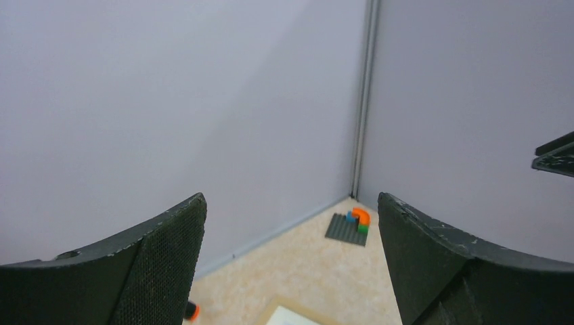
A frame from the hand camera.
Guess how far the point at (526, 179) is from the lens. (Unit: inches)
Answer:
Roughly 28.9in.
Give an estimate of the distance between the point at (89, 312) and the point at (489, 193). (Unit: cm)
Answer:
~96.0cm
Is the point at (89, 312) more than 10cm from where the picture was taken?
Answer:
no
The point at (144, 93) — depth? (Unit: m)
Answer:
The camera is 0.581m from the point at (144, 93).
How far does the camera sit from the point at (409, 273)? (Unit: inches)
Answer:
Estimated at 4.2in.
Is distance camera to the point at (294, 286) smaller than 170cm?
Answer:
yes
